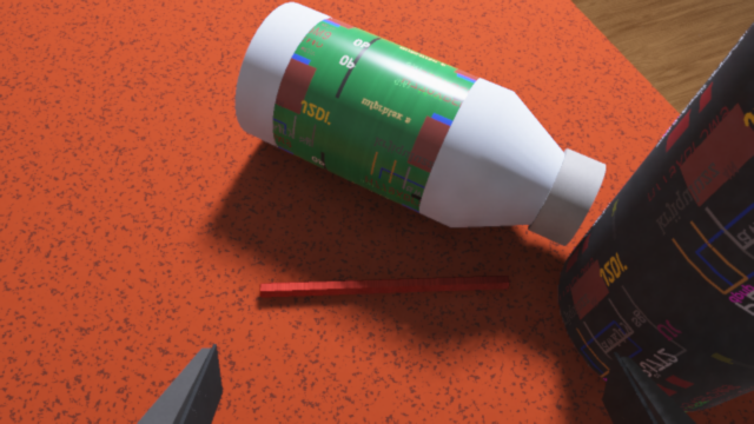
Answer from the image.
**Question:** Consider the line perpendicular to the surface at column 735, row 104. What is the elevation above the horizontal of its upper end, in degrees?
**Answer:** 0

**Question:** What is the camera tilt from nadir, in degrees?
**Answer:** 33

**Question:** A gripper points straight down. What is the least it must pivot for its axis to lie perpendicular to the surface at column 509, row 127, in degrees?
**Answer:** 28

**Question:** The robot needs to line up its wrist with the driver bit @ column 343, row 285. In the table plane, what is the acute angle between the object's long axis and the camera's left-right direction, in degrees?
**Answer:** 4

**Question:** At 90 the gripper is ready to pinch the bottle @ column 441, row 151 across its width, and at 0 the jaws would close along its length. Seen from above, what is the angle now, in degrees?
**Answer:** 26

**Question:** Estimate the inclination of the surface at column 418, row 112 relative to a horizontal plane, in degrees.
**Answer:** 27

